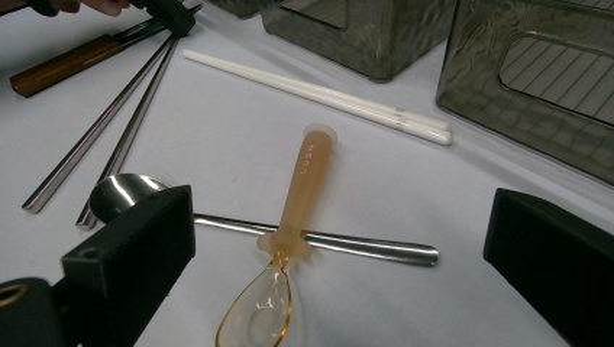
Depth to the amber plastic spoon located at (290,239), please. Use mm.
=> 153 mm
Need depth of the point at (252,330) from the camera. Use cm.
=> 13.3 cm
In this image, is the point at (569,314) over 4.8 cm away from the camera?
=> Yes
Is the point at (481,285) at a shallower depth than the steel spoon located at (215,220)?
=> Yes
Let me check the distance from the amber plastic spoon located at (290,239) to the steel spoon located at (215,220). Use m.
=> 0.047 m
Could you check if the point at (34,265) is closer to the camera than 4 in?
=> No
